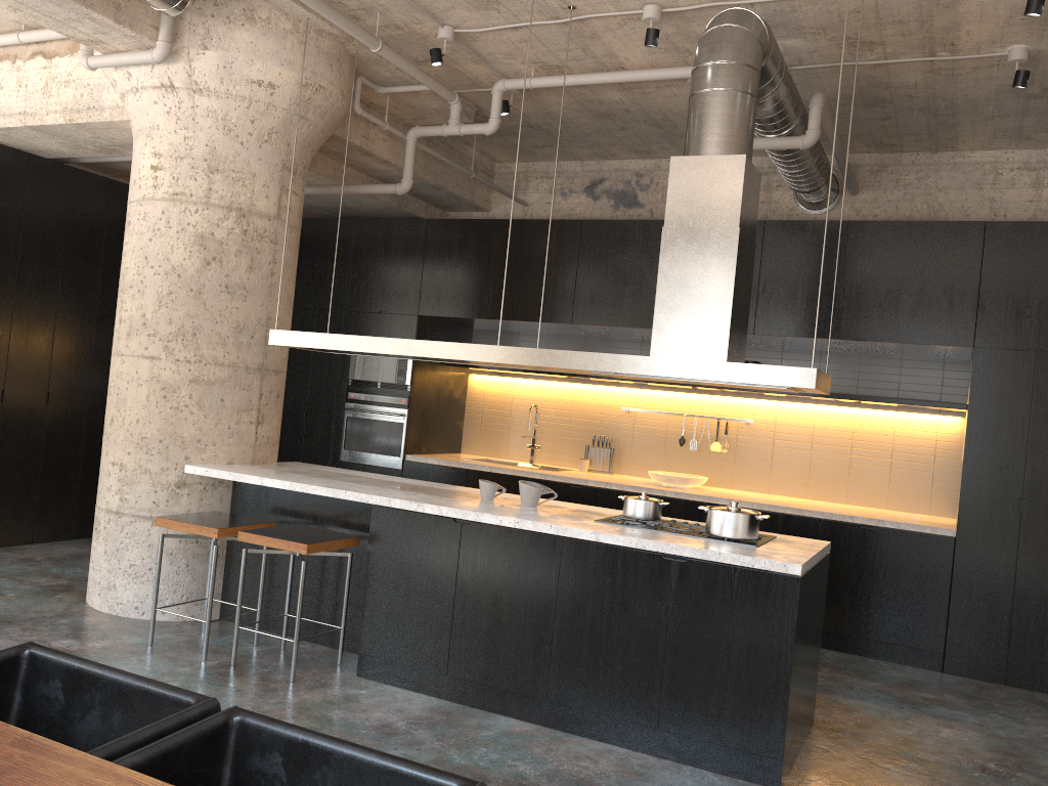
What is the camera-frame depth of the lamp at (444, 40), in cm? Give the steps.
Edge pixels: (449, 25), (433, 67)
Physical span parallel to the image plane ≈ 27.8 cm
Span in the image = √((449 − 433)² + (67 − 25)²) = 45 px
Focal length ≈ 910 px
Depth = focal length × physical span ÷ span in the image = 910 × 27.8 ÷ 45 = 562.2 cm
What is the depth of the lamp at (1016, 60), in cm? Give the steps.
Edge pixels: (1017, 44), (1019, 88)
Physical span parallel to the image plane ≈ 25.3 cm
Span in the image = √((1019 − 1017)² + (88 − 44)²) = 44 px
Depth = focal length × physical span ÷ span in the image = 910 × 25.3 ÷ 44 = 523.2 cm
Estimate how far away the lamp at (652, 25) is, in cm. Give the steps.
Edge pixels: (653, 3), (649, 47)
Physical span parallel to the image plane ≈ 24.6 cm
Span in the image = √((653 − 649)² + (47 − 3)²) = 44 px
Depth = focal length × physical span ÷ span in the image = 910 × 24.6 ÷ 44 = 508.8 cm
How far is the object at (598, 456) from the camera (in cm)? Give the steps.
Edge pixels: (599, 435), (599, 472)
Physical span parallel to the image plane ≈ 33.2 cm
Span in the image = 472 − 435 = 37 px
Depth = focal length × physical span ÷ span in the image = 910 × 33.2 ÷ 37 = 816.5 cm
